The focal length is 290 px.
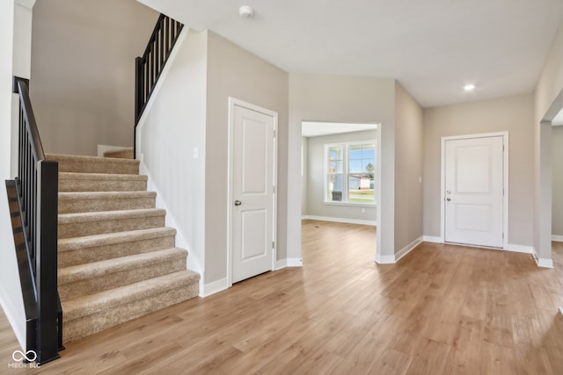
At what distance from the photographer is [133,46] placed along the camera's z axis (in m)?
5.04

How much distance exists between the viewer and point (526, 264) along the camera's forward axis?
410cm

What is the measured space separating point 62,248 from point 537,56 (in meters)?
5.33

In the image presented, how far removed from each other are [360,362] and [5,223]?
9.42 feet

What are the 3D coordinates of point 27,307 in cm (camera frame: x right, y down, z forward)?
(-158, 75, 179)

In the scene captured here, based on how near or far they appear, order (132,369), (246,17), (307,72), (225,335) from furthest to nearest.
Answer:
(307,72)
(246,17)
(225,335)
(132,369)

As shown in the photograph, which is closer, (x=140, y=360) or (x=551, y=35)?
(x=140, y=360)

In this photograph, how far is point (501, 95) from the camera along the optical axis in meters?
4.85

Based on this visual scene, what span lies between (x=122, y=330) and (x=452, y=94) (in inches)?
218

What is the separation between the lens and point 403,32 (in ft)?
9.62

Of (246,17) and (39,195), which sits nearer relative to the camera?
(39,195)

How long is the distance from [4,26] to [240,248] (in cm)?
301

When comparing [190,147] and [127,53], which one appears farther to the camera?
[127,53]

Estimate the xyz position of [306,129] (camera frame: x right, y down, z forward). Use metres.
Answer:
(0.69, -1.60, 7.90)

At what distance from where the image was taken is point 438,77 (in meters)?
4.12

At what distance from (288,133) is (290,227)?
1.30 metres

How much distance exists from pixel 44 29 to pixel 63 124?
130cm

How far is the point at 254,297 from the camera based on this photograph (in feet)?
9.43

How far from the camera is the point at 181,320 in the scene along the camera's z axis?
2367 millimetres

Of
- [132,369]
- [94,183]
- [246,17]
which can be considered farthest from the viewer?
[94,183]

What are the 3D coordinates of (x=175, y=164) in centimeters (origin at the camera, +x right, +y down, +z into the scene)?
(-119, -26, 322)

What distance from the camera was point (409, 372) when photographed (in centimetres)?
175

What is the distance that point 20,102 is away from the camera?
2211 mm
